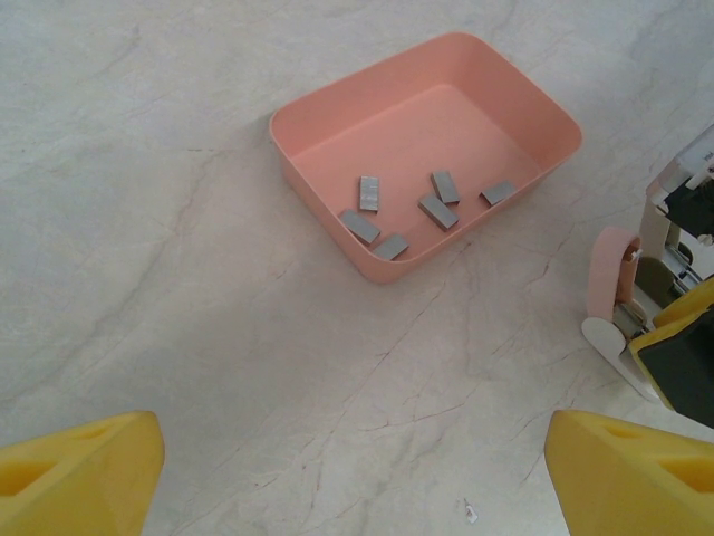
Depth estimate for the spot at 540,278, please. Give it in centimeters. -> 28.8 centimeters
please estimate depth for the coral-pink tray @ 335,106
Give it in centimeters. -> 30.1 centimeters
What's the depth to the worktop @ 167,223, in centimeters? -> 28.0 centimeters
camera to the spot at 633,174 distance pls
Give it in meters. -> 0.336 meters
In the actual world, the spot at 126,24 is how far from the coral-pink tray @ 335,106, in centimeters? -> 20.3 centimeters
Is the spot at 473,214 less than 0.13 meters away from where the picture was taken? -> no
